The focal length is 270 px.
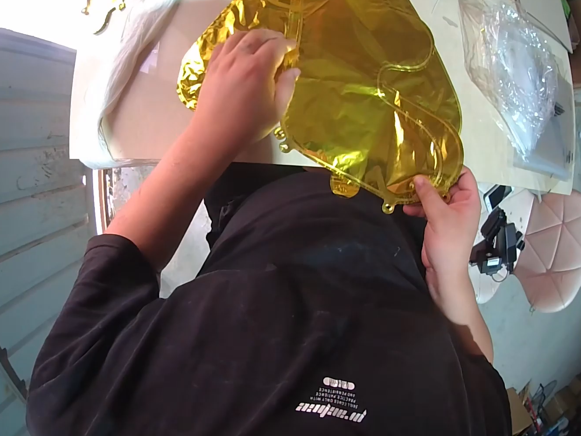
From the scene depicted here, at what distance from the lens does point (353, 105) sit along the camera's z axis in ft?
1.039

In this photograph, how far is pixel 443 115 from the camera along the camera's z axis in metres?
0.309

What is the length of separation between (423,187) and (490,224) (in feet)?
2.056

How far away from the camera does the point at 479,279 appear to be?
72.8 centimetres

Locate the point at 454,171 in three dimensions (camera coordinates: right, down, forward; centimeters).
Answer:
(21.1, -5.4, 29.5)

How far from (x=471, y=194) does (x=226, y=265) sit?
12.42 inches

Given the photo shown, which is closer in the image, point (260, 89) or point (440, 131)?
point (260, 89)

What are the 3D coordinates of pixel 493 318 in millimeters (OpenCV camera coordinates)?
(1280, 658, 1241)

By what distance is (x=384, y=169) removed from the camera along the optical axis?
32.9 cm

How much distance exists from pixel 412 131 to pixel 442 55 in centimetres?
13.2

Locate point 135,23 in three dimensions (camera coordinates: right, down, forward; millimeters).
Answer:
(-225, -285, 270)

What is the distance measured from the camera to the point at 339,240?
0.999ft

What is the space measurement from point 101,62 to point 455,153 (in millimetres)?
544

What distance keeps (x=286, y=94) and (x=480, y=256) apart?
0.798 meters

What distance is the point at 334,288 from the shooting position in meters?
0.267

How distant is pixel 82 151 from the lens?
34.1 cm

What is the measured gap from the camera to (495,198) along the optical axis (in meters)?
0.932

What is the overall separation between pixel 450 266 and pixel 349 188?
0.169 m

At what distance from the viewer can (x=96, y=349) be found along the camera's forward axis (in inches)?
6.02
